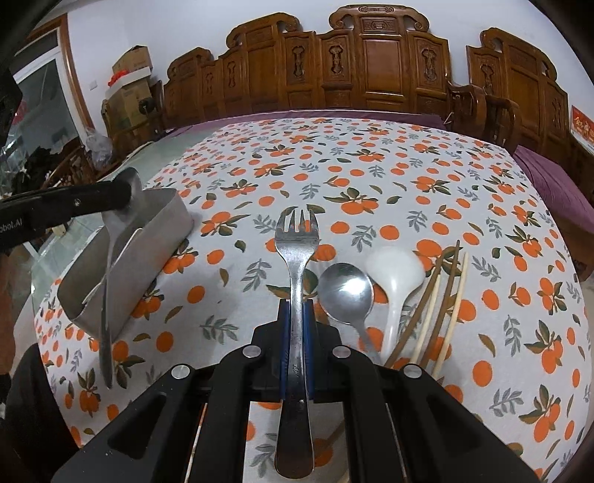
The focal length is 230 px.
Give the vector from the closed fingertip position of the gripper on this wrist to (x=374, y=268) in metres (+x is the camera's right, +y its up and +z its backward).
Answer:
(0.063, 0.022, -0.048)

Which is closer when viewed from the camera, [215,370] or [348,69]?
[215,370]

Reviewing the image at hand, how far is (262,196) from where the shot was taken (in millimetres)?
303

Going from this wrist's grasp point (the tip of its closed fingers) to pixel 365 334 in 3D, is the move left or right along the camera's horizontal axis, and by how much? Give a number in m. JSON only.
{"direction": "right", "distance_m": 0.051}

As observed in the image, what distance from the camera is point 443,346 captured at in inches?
5.24

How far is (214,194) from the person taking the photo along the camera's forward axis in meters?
0.333

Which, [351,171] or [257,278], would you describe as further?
[351,171]

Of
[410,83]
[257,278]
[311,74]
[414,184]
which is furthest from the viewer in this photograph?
[311,74]

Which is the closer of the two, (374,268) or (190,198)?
(374,268)

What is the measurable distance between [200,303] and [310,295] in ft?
0.337

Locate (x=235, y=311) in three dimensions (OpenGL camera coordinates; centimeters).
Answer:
(-5.2, -5.3, -18.9)

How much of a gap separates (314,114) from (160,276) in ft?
3.421

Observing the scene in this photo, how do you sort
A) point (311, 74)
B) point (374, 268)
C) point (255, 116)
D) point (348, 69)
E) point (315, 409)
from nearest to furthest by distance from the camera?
point (315, 409), point (374, 268), point (348, 69), point (311, 74), point (255, 116)

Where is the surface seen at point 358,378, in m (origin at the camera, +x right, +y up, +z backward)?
(0.020, -0.042, -0.064)

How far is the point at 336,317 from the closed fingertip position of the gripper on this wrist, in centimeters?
5.0

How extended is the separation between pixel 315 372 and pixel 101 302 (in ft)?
0.716

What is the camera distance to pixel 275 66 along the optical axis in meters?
1.021

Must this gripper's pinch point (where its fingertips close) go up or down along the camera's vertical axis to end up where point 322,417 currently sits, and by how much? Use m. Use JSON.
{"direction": "down", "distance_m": 0.073}

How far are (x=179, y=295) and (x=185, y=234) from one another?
9.1 centimetres

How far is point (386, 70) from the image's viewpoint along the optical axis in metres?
0.806

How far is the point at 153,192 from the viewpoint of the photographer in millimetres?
284

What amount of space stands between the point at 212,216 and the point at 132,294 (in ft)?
0.488

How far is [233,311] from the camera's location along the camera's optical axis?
7.42 inches

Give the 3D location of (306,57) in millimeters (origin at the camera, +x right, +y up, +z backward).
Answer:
(63, 1067, -927)

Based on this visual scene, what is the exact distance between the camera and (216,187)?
1.147ft

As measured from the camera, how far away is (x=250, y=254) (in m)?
0.233

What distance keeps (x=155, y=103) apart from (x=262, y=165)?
1826 mm
